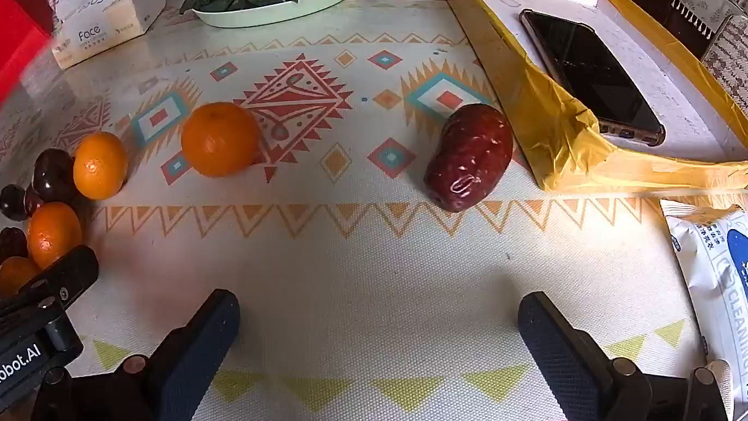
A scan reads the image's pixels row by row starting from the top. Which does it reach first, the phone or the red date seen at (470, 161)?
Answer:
the phone
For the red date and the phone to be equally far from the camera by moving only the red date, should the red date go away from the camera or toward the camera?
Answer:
away from the camera
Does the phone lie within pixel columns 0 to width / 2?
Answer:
no
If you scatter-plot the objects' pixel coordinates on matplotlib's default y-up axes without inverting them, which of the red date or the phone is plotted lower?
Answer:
the phone
